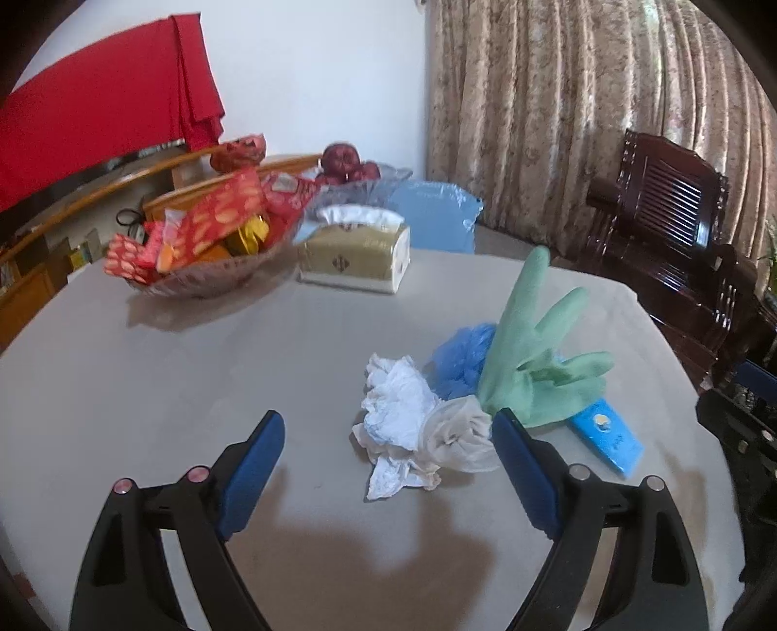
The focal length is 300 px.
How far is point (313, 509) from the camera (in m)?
0.150
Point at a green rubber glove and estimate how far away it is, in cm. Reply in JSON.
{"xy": [524, 377], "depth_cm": 16.5}
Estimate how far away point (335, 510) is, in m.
0.151
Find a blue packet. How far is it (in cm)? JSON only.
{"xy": [597, 423], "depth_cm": 18.1}
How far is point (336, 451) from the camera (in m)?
0.185
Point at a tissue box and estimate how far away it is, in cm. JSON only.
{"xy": [360, 257], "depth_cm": 31.3}
